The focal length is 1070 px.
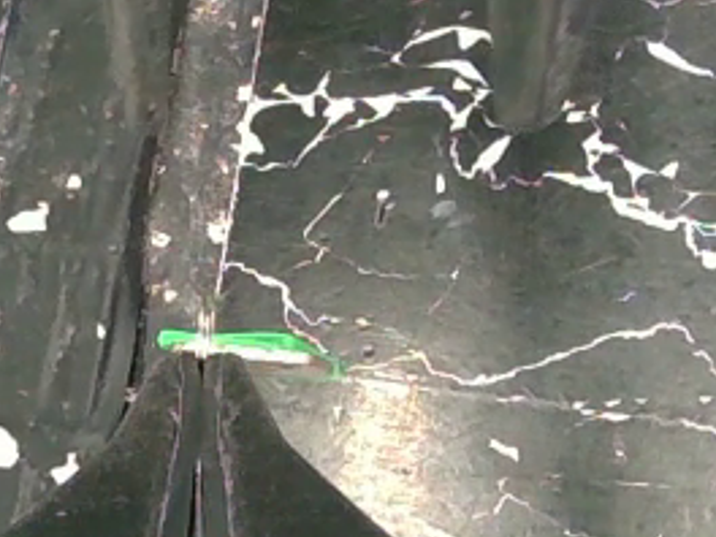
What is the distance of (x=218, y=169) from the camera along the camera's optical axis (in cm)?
34.0

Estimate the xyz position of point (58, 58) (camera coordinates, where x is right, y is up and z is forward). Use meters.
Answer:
(-0.105, 0.074, 0.362)

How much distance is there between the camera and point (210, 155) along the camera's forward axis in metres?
0.34

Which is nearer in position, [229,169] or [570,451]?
[570,451]

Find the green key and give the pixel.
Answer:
(248, 348)

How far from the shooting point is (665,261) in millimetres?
295

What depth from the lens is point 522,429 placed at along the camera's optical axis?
294 millimetres

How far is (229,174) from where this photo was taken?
33.6 centimetres

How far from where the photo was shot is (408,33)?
32.8 centimetres

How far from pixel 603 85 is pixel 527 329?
7.3 centimetres

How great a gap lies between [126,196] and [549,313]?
0.14 m

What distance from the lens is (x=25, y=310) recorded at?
1.128 feet

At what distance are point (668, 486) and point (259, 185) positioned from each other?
0.14 m

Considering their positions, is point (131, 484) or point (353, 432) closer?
point (131, 484)

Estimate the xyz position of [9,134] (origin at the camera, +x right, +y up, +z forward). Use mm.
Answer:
(-122, 47, 360)

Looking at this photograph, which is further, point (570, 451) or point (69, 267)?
point (69, 267)

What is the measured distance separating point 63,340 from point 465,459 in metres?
0.13

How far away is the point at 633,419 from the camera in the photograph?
288 millimetres
